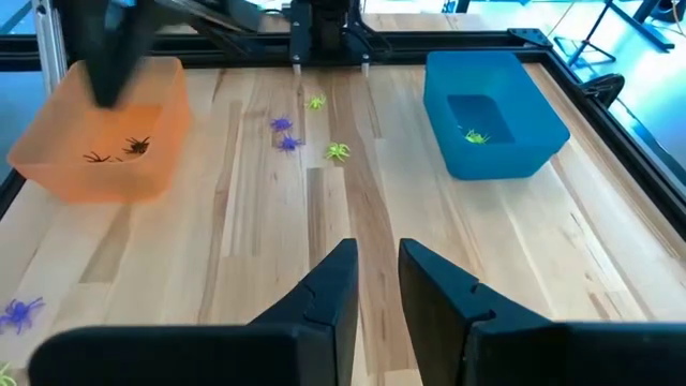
Which of the purple spider near (x=17, y=310) and the yellow-green plastic spider near (x=315, y=103) is the more distant one from the gripper's fingertips? Answer: The yellow-green plastic spider
Looking at the image, is the green spider near (x=339, y=149) to the left or to the right of the gripper's fingertips? Answer: Left
Judging by the image, which way, down or up, should the green spider near (x=339, y=149) go to reach the purple spider near (x=17, y=310)? Answer: Down
The purple spider near (x=17, y=310) is where the green spider near (x=339, y=149) needs to go. Does it have to move closer to the camera or farther from the camera? Answer: Closer
